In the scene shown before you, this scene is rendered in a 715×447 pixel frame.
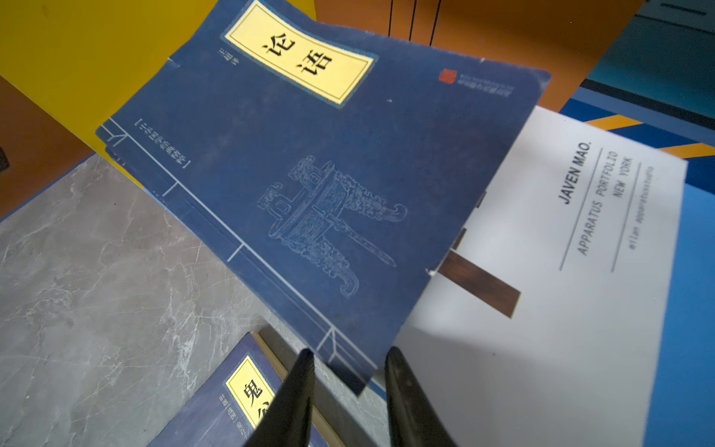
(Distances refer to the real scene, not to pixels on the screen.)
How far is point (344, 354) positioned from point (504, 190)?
11.0cm

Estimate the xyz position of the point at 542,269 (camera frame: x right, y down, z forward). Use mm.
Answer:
(86, 22, 112)

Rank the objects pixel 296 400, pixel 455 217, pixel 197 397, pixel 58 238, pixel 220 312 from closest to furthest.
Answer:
pixel 296 400 < pixel 455 217 < pixel 197 397 < pixel 220 312 < pixel 58 238

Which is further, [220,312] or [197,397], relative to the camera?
[220,312]

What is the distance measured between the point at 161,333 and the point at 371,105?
306 mm

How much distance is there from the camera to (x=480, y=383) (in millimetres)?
94

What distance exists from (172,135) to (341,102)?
0.298 ft

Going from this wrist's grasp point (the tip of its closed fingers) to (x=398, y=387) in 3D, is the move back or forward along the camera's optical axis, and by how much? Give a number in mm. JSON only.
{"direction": "back", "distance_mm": 22}

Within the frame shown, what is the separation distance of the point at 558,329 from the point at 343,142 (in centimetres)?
11.5

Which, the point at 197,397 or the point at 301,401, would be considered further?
the point at 197,397

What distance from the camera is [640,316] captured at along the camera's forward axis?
3.97 inches

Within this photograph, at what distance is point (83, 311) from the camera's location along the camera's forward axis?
11.11 inches

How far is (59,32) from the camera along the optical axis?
0.371ft

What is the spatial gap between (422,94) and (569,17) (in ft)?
1.026

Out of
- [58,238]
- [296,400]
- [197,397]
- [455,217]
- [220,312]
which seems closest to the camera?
[296,400]

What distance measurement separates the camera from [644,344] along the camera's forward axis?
97 mm

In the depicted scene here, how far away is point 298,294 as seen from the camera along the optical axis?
0.093 meters

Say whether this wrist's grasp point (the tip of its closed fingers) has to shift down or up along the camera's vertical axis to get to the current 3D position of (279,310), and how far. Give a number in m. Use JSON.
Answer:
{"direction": "up", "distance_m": 0.018}

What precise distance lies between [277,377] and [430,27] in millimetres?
462

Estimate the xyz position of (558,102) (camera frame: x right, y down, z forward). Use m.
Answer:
(0.286, -0.146, 0.342)

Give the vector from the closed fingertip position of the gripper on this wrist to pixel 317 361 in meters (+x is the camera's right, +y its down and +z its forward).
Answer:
(-0.030, 0.083, 0.154)

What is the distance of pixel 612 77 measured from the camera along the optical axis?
0.295 m

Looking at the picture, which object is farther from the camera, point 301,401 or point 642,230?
point 642,230

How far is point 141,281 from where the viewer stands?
295 millimetres

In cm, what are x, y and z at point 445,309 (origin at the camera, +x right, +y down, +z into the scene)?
(4.1, 3.7, 10.7)

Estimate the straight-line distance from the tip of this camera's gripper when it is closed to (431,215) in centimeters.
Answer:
6.0

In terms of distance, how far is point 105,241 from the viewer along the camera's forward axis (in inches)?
12.68
